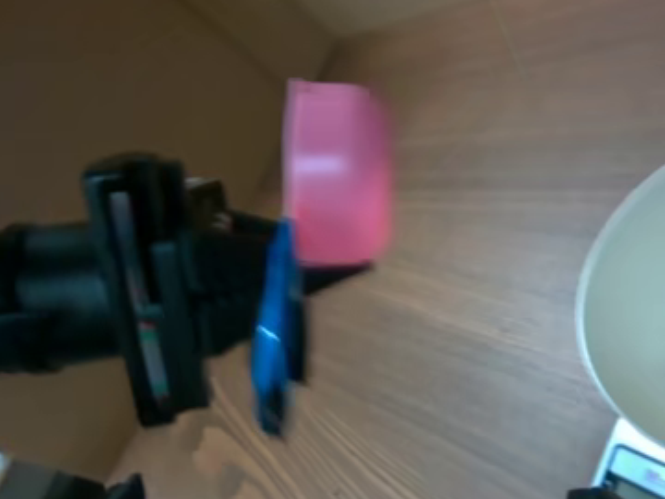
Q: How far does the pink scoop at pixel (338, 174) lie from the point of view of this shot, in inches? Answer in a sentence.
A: From where the picture was taken, the pink scoop at pixel (338, 174) is about 8.3 in away.
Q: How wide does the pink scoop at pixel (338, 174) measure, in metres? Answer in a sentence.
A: The span of the pink scoop at pixel (338, 174) from edge to edge is 0.039 m.
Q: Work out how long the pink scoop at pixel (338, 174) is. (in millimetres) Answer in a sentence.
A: Tip to tip, the pink scoop at pixel (338, 174) measures about 67 mm.
